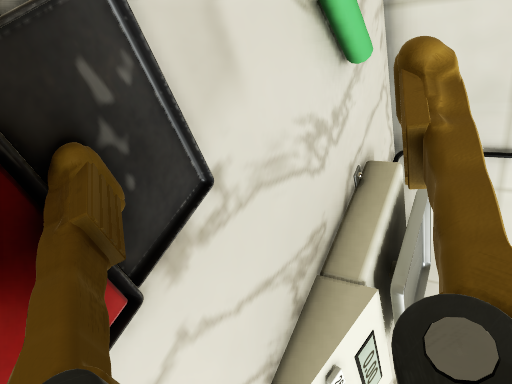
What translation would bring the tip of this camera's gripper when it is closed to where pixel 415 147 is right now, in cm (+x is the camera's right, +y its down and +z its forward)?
(4.4, 1.1, -3.8)

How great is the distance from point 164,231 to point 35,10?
0.103 metres

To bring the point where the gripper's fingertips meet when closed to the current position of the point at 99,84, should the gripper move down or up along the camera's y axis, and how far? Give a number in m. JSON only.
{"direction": "up", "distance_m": 0.019}

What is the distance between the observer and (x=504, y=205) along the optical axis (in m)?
0.626

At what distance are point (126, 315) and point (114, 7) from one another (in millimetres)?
123

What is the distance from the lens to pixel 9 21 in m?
0.114

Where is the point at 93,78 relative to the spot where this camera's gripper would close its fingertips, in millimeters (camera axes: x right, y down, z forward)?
(-57, -21, 12)

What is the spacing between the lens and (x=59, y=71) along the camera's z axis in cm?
13.5

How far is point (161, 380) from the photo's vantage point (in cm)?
20.3

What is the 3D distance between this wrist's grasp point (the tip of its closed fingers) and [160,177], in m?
0.065

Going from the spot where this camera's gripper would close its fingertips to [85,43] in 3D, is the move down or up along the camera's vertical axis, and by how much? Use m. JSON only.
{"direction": "up", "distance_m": 0.032}

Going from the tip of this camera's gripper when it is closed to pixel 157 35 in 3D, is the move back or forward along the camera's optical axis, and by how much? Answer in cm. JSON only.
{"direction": "forward", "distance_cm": 4.1}

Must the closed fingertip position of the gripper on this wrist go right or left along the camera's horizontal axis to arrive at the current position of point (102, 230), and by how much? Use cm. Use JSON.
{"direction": "left", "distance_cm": 4.0}

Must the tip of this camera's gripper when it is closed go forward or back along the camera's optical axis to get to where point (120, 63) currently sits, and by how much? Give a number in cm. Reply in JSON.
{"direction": "forward", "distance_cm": 2.2}

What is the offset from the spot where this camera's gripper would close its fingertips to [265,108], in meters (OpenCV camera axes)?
(0.011, -0.035, 0.129)

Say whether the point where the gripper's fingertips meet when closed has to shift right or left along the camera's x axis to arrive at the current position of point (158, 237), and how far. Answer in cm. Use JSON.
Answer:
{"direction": "left", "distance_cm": 4.2}

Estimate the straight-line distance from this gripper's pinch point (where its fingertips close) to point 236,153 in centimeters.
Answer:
10.5

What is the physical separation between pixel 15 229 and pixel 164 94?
86 mm

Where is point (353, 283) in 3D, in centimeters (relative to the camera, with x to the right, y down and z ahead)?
(9.2, 8.6, 36.4)

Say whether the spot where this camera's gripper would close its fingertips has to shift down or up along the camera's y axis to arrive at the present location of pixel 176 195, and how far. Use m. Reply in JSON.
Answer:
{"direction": "down", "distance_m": 0.024}
